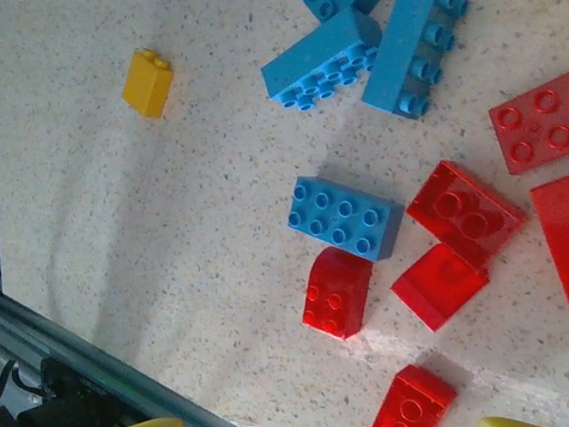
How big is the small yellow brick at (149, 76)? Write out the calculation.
Actual span: about 4.6 cm
Endpoints: (139, 112), (156, 52)
Apparent span = sqrt((156 - 139)^2 + (112 - 52)^2) = 62 px
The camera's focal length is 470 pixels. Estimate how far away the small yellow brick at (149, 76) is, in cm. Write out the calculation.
Depth = focal length * actual span / apparent span = 470 * 4.6 / 62 = 34.9 cm
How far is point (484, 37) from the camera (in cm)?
22.6
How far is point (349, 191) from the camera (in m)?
0.264
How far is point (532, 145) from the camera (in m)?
0.204
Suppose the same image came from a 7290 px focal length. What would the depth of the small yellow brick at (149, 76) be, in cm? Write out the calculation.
Depth = focal length * actual span / apparent span = 7290 * 4.6 / 62 = 540.9 cm
